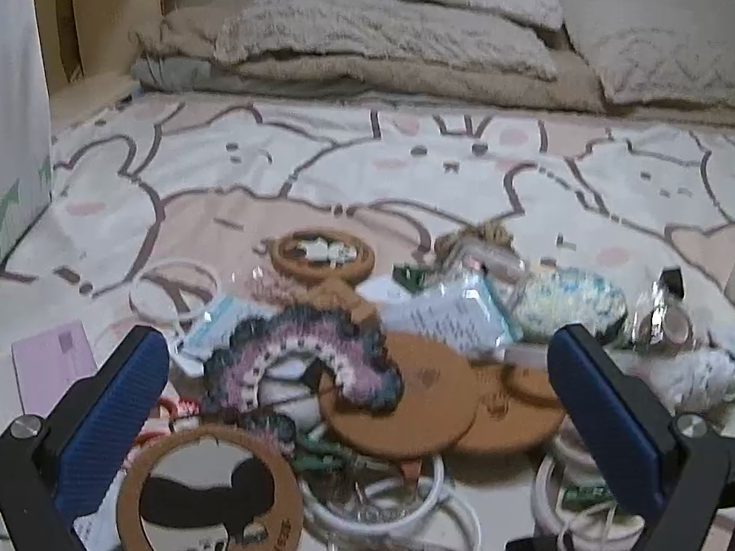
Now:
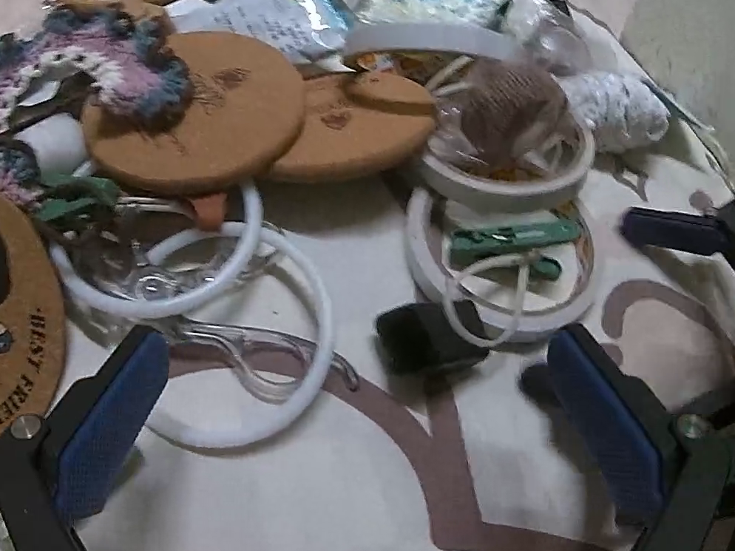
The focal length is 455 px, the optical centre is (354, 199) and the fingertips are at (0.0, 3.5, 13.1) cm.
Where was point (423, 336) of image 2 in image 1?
out of view
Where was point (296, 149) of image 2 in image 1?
[470, 433]
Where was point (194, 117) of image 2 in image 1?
[403, 406]
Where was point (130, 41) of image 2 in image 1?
[357, 343]
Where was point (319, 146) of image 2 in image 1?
[486, 432]
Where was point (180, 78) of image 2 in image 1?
[395, 378]
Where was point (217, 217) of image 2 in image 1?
[415, 475]
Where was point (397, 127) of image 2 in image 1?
[539, 419]
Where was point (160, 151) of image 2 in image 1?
[379, 429]
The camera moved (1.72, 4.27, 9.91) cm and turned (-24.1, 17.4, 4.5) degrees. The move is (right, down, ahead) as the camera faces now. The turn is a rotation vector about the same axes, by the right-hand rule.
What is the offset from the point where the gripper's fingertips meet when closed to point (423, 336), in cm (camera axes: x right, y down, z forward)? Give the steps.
Match in image 1: out of view, so can't triangulate
Depth by eye ~ 13.4 cm
Right of the camera ~ 2.1 cm
Down from the camera ~ 4.2 cm
From the fingertips = (right, down, depth) - fingertips = (2.1, 4.2, 13.4) - (0.0, 3.5, 13.1) = (2.1, 0.7, 0.3) cm
Would the fingertips close on that exact spot? maybe
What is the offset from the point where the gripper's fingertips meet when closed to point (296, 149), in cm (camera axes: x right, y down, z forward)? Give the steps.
Match in image 1: (470, 433)
Lens distortion: too large to triangulate
Depth by eye ~ 17.4 cm
Right of the camera = (x - centre x) * depth / focal length = (296 - 354) * 17.4 / 455 = -2.2 cm
Down from the camera = (y - centre y) * depth / focal length = (149 - 199) * 17.4 / 455 = -1.9 cm
From the fingertips = (right, down, depth) - fingertips = (-2.2, -1.9, 17.4) - (0.0, 3.5, 13.1) = (-2.2, -5.4, 4.3) cm
Would the fingertips close on that exact spot? no
